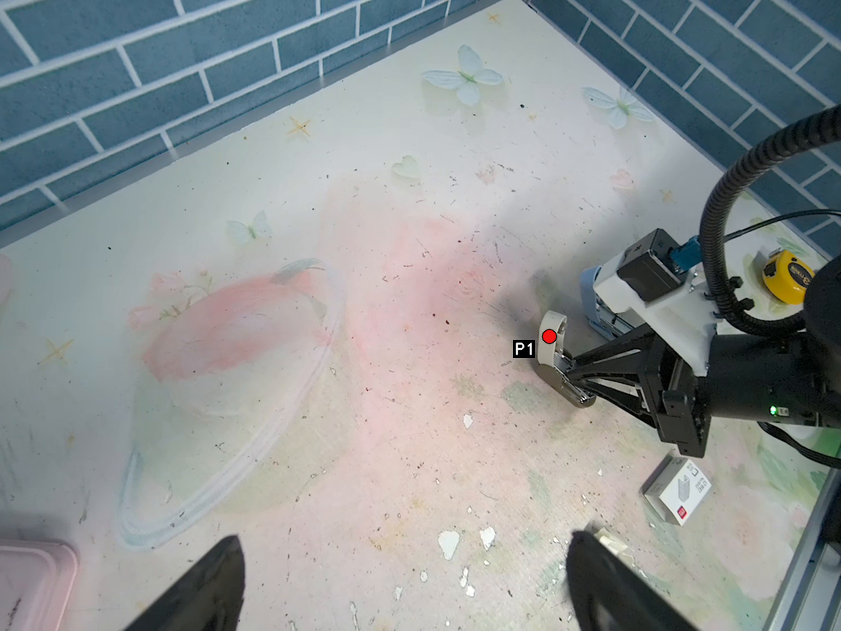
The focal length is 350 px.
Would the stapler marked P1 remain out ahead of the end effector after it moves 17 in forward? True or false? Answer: False
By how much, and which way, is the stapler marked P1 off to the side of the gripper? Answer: Right: 5.8 in
